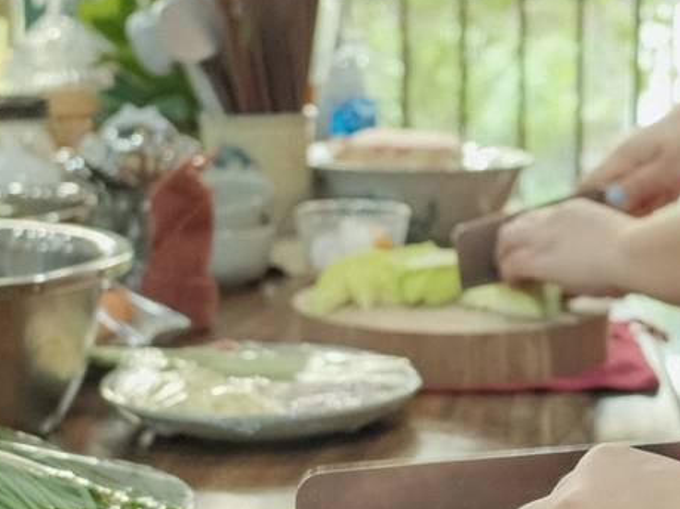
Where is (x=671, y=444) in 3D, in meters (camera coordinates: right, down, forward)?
(0.22, 0.12, 1.15)

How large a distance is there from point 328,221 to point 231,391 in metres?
0.77

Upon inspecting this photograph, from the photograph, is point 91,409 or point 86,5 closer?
point 91,409

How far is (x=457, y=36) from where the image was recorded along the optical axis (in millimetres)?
5600

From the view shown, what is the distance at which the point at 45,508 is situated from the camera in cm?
119

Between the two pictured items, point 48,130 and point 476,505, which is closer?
point 476,505

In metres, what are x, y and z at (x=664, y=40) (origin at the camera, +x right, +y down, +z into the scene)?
(0.96, -0.63, 5.21)

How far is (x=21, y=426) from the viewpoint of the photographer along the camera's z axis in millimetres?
1488

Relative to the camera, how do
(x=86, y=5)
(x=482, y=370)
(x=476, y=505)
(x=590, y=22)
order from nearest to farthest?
(x=476, y=505) → (x=482, y=370) → (x=86, y=5) → (x=590, y=22)

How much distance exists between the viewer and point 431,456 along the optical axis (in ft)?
5.12

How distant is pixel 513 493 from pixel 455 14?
4.51 m

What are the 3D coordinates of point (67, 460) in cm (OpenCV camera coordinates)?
(-20, 15, 133)

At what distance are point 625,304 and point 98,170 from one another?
0.83 metres

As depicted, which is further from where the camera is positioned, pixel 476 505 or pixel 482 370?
pixel 482 370

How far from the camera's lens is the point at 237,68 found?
2755 millimetres

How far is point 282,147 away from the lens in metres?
2.80

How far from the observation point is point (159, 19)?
2773mm

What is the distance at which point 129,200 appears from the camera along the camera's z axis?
7.60 feet

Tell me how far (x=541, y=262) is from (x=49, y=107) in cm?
93

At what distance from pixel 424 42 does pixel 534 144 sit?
2.45 ft

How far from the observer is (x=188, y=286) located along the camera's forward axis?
6.93 feet

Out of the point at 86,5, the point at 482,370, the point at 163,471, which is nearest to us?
the point at 163,471

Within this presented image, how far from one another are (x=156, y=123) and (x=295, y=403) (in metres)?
0.80
